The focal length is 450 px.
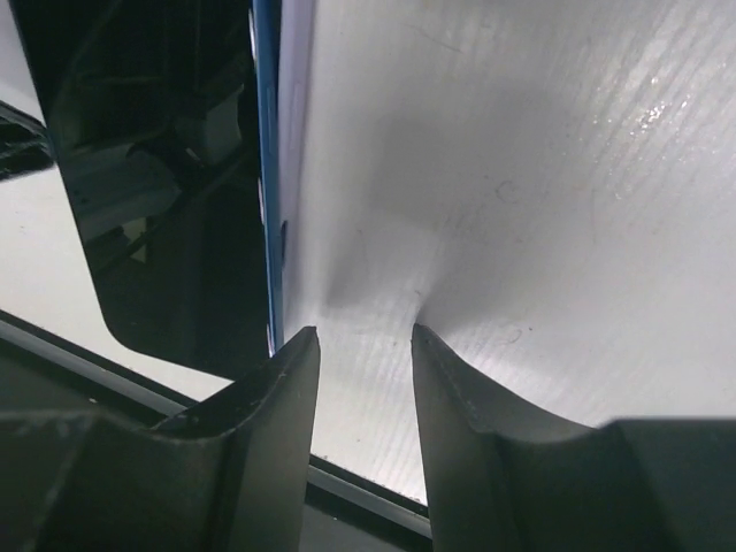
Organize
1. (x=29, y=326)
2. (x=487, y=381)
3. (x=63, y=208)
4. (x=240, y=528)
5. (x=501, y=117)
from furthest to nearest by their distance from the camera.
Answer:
(x=29, y=326) > (x=63, y=208) > (x=501, y=117) > (x=487, y=381) > (x=240, y=528)

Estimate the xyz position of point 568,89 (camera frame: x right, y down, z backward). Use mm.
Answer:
(49, -47, -107)

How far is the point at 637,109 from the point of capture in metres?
0.105

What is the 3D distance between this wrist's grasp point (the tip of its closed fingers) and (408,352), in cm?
2.1

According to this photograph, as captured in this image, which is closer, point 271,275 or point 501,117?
point 501,117

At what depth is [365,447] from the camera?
19.1 cm

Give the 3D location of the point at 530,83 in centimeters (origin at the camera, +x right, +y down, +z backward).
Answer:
(4.1, -4.9, -10.8)

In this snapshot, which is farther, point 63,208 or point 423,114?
point 63,208

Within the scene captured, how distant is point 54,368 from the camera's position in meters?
0.230

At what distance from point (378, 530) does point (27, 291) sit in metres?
0.205

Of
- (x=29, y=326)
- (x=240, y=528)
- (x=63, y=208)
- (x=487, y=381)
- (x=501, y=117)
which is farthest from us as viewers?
(x=29, y=326)

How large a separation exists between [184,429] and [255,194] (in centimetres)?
8.1

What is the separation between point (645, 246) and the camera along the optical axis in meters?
0.120

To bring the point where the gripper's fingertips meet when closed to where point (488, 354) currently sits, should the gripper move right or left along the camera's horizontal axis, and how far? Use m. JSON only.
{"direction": "right", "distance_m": 0.043}

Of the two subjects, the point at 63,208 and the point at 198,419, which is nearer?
the point at 198,419

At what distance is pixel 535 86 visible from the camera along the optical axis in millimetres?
108

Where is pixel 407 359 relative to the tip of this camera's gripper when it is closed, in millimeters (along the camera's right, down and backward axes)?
(16, 11, -12)

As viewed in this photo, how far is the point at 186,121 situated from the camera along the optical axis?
124 millimetres

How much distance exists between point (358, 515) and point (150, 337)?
13.2 centimetres

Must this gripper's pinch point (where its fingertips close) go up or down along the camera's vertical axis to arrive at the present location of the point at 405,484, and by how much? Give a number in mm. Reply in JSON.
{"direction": "down", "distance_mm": 73}

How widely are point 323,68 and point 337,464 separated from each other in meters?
0.164

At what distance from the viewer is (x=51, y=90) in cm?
12.7

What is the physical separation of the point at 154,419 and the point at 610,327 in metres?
0.214

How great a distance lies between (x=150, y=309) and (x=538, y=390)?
0.479 ft

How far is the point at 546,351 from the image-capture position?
0.144 m

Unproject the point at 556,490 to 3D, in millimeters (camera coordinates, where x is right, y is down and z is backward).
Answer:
(19, 21, -43)

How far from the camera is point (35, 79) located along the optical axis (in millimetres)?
126
